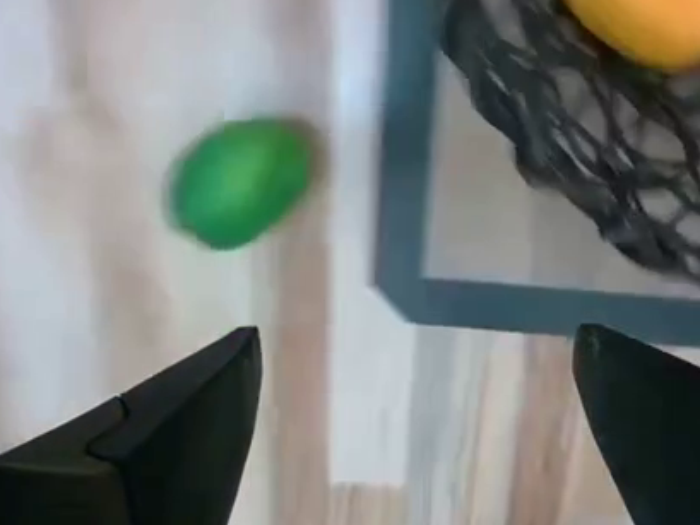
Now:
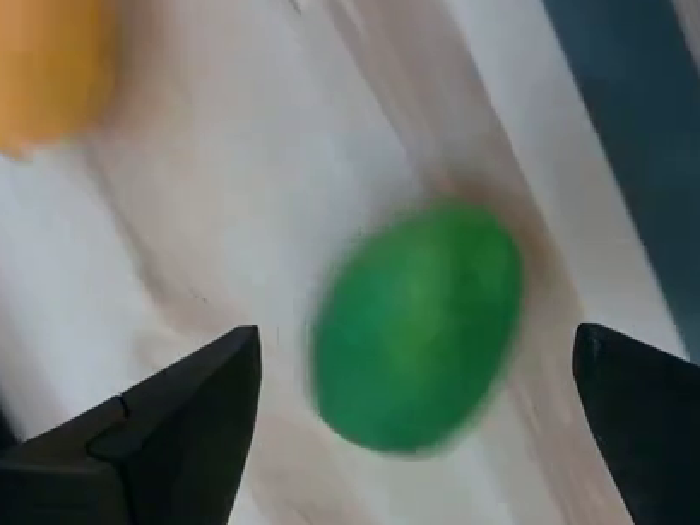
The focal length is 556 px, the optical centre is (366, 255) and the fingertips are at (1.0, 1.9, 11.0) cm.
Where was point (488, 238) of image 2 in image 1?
[297, 153]
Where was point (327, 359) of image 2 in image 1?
[186, 179]
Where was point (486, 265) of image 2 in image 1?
[290, 167]
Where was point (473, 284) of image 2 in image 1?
[278, 175]
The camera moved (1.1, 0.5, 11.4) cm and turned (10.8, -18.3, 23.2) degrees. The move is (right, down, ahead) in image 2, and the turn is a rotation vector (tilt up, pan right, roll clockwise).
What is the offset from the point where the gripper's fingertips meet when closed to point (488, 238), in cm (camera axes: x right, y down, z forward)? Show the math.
Same point in image 1: (297, 153)
Lens distortion: small, but the shift is too small to rely on once the turn is undone
Estimated depth ≈ 12.8 cm
Right of the camera = (x − centre x) × depth / focal length = (488 − 366) × 12.8 / 556 = 2.8 cm
Down from the camera = (y − centre y) × depth / focal length = (238 − 255) × 12.8 / 556 = -0.4 cm
Offset = (right, down, depth) − fingertips = (2.8, -0.4, 12.8) − (1.0, 1.9, 11.0) = (1.8, -2.3, 1.8) cm
Between the fingers? no
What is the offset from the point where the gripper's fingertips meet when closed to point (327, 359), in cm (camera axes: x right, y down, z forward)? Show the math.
Same point in image 1: (186, 179)
Lens distortion: small
Without the rotation = (186, 179) rotated by (-10.8, 18.3, -23.2) degrees = (372, 322)
Parallax in x = 372 − 327 = 45 px
Pixels from centre = 372 − 366 = 6 px
Depth = (focal length × move right − pixels from centre × move ahead) / parallax = (556 × 1.1 − 6 × 11.4) / 45 = (611.6 − 68.4) / 45 = 543.2 / 45 = 12.1 cm
Right of the camera = (x − centre x) × depth / focal length = (327 − 366) × 12.1 / 556 = -0.8 cm
Down from the camera = (y − centre y) × depth / focal length = (359 − 255) × 12.1 / 556 = 2.3 cm
Offset = (right, down, depth) − fingertips = (-0.8, 2.3, 12.1) − (1.0, 1.9, 11.0) = (-1.8, 0.4, 1.1) cm
Between the fingers? maybe
